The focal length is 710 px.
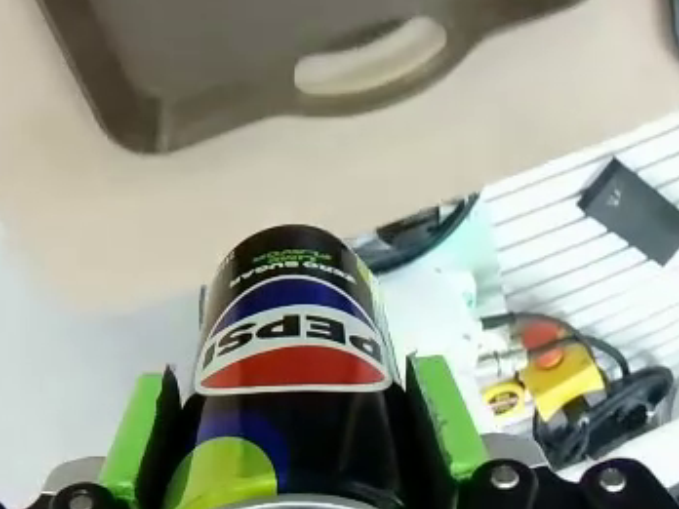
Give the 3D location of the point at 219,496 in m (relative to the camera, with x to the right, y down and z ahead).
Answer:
(-0.019, 0.041, 0.114)

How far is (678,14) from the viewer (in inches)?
15.27

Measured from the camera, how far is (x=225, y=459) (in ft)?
0.40

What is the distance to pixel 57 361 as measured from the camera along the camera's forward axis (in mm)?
1564

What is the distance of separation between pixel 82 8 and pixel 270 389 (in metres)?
0.26

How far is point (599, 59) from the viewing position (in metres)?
0.41

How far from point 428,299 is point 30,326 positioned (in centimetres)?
116.1

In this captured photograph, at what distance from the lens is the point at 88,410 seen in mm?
1682

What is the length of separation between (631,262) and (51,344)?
1.28 metres

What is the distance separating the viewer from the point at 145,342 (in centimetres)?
158.0

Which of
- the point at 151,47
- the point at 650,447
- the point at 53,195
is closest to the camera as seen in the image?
the point at 151,47

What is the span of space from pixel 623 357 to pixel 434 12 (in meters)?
0.56

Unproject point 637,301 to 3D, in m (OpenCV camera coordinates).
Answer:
(0.341, 0.058, 0.763)

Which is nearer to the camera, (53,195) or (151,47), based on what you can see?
(151,47)

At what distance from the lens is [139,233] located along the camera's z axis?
0.41 meters

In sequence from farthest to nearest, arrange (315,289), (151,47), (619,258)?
(619,258)
(151,47)
(315,289)

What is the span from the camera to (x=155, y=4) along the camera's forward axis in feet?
1.09

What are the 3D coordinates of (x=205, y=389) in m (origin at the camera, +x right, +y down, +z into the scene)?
(-0.028, 0.029, 0.149)

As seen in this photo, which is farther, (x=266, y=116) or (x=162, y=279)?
(x=162, y=279)

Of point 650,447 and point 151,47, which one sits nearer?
point 151,47

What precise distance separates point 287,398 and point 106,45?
0.27 meters

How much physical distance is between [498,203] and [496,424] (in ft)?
0.86

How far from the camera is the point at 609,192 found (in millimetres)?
647
